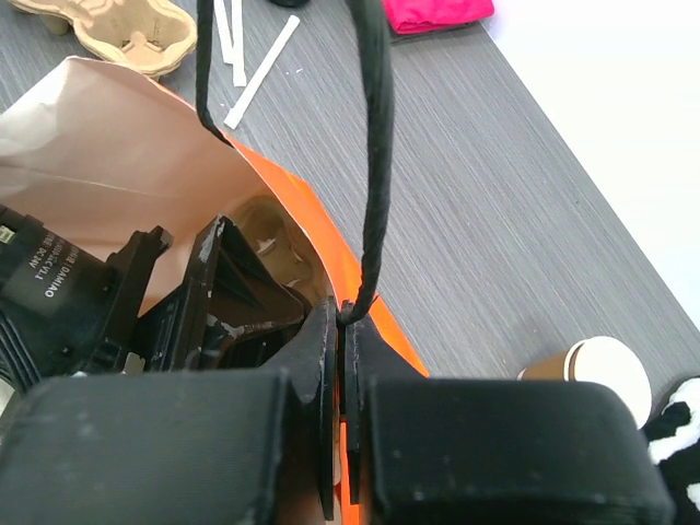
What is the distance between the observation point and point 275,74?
0.537 m

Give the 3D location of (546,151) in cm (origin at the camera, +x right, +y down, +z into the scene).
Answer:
(29.7, -16.9, 65.0)

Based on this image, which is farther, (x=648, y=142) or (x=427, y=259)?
(x=648, y=142)

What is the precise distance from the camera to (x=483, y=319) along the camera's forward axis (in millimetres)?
503

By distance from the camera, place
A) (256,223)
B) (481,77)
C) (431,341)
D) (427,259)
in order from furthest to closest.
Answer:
1. (481,77)
2. (427,259)
3. (431,341)
4. (256,223)

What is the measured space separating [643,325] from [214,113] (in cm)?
62.1

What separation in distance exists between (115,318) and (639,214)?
697 millimetres

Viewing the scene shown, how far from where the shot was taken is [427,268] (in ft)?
1.651

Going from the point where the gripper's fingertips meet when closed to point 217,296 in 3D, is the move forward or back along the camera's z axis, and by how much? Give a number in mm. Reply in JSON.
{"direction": "forward", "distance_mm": 57}

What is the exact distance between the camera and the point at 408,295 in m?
0.482

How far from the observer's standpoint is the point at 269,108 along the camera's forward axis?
1.690 ft

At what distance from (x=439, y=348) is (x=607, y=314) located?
267mm

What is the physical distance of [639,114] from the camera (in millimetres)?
577

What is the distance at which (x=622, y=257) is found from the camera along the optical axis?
2.029 feet

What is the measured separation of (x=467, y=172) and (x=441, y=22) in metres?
0.234

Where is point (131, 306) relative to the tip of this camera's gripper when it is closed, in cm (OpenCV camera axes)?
(-8.6, 0.0, 2.2)

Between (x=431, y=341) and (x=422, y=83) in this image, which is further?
(x=422, y=83)

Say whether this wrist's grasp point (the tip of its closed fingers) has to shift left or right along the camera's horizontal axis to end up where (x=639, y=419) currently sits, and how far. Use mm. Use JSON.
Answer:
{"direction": "right", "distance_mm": 25}

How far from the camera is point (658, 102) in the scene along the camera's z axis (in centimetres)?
55.4

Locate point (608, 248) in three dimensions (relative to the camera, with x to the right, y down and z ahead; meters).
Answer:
(0.373, -0.019, 0.616)

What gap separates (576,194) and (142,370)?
0.649 metres

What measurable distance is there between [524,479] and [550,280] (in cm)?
58.4

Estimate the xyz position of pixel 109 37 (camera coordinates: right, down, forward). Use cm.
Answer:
(-25.9, -24.1, 45.4)

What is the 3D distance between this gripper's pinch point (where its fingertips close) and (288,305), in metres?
0.116

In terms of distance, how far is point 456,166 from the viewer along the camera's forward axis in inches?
22.78

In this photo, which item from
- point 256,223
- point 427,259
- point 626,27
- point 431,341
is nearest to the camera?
point 256,223
